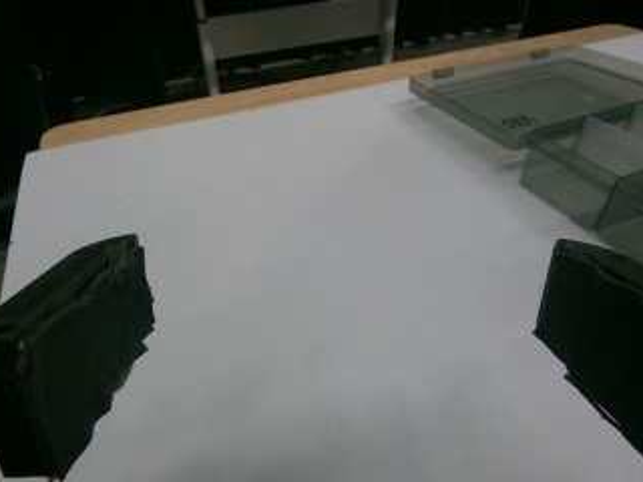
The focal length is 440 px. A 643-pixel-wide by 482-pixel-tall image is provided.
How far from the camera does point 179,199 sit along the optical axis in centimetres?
30.5

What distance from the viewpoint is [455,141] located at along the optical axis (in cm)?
36.2

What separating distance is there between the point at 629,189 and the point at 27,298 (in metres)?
0.282

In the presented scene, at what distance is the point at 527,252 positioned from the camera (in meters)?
0.262

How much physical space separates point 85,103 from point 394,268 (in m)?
1.926

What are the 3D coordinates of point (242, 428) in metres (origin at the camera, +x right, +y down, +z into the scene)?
(-0.034, 0.079, 0.182)

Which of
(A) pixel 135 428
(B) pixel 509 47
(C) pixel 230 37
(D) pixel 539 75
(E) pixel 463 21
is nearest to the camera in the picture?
(A) pixel 135 428

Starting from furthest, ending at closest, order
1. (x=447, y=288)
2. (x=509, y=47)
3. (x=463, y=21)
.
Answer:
(x=463, y=21)
(x=509, y=47)
(x=447, y=288)

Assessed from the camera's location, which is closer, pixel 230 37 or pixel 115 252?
pixel 115 252

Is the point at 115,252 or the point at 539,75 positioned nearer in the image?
the point at 115,252

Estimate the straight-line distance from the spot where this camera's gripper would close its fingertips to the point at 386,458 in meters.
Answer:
0.100

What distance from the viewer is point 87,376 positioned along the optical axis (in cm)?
6.8

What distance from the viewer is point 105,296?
0.243ft

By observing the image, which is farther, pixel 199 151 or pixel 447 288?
pixel 199 151

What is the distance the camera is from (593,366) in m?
0.082

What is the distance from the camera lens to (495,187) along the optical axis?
1.023 ft

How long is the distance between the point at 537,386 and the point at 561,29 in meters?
1.501

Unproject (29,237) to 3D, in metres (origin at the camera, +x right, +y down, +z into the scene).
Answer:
(-0.191, -0.002, 0.275)

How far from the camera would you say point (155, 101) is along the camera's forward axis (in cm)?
156.7

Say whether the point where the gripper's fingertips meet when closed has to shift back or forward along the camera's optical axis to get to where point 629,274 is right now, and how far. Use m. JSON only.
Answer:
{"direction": "back", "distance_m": 0.037}

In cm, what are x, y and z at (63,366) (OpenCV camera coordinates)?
(-3.8, 1.9, 6.3)

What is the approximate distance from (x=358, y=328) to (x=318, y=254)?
0.058 meters

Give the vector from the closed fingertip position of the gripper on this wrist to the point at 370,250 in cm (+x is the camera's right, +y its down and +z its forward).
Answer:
(2.5, -0.2, 15.0)

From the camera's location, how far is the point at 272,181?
321 millimetres

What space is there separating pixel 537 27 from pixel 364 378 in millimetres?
1619

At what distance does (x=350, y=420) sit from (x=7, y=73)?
143.2cm

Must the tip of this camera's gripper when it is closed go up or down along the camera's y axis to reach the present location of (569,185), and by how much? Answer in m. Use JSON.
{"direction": "up", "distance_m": 0.042}
